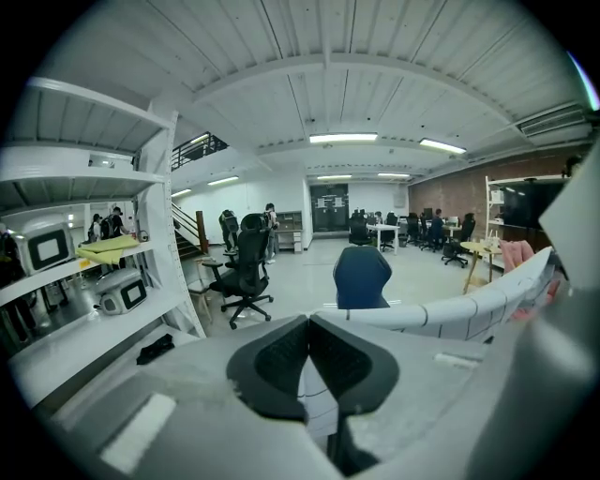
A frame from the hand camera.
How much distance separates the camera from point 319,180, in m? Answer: 5.027 m
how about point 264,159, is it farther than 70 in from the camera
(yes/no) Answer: Yes
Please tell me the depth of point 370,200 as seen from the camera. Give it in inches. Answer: 191.3 in
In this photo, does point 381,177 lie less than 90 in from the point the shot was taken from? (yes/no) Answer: No
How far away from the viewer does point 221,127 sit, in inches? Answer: 70.6 in
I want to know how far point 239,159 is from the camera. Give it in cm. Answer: 335.8 cm
